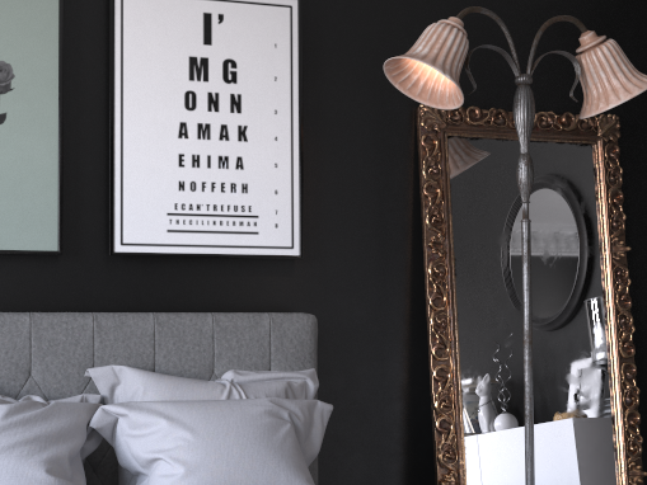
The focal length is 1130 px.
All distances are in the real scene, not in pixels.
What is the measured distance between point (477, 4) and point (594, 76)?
847mm

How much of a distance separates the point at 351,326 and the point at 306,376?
40cm

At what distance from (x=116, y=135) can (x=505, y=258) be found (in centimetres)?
173

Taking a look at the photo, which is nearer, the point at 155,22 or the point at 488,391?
the point at 155,22

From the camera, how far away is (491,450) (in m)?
4.69

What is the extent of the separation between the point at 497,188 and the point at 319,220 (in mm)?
815

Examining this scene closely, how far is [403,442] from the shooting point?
4.71 m

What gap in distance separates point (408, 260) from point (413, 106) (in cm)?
66

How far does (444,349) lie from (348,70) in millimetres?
1228

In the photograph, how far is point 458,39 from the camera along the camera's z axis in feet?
13.4

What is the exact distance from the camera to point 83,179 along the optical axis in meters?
4.30

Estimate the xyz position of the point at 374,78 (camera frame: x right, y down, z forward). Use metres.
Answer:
(0.21, -0.69, 4.79)

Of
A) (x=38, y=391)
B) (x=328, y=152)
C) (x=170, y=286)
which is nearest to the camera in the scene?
(x=38, y=391)

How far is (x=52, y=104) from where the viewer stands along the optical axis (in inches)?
167

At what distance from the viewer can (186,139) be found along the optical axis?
4414 mm

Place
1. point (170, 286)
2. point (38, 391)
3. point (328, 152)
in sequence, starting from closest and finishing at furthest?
1. point (38, 391)
2. point (170, 286)
3. point (328, 152)

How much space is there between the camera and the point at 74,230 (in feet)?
14.0

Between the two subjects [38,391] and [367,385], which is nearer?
[38,391]

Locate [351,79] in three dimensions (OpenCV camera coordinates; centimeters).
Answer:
(11, -68, 475)

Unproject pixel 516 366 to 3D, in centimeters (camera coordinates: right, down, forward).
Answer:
(81, 52, 479)

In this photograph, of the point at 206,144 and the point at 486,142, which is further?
the point at 486,142

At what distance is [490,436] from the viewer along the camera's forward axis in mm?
4694

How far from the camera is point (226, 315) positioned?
4323mm
